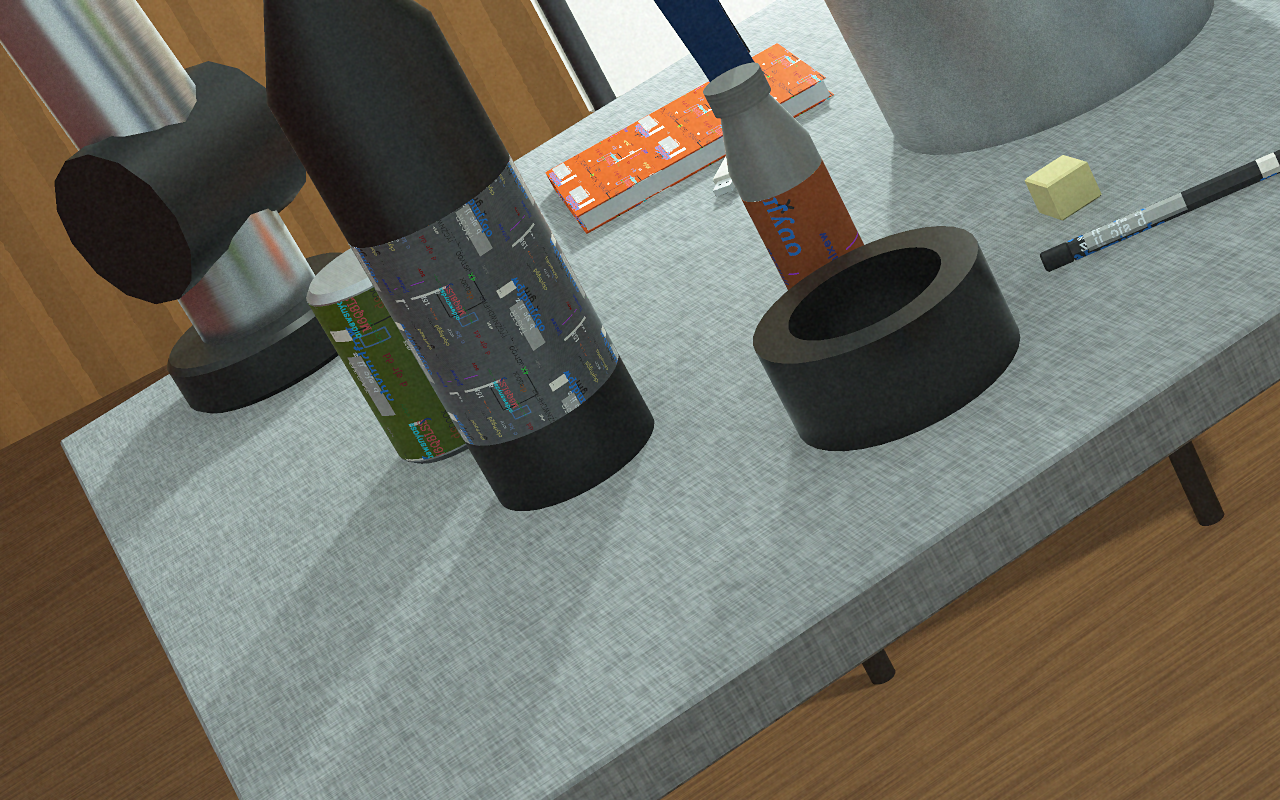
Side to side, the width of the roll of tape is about 0.11 metres.
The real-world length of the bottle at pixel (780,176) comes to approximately 0.10 metres.
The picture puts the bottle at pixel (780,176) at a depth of 1.19 metres.
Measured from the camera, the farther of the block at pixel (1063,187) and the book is the book.
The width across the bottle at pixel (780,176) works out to 0.04 metres.
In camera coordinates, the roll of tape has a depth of 1.08 metres.
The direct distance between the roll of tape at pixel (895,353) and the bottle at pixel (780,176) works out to 0.14 metres.
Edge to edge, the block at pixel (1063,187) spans 0.03 metres.
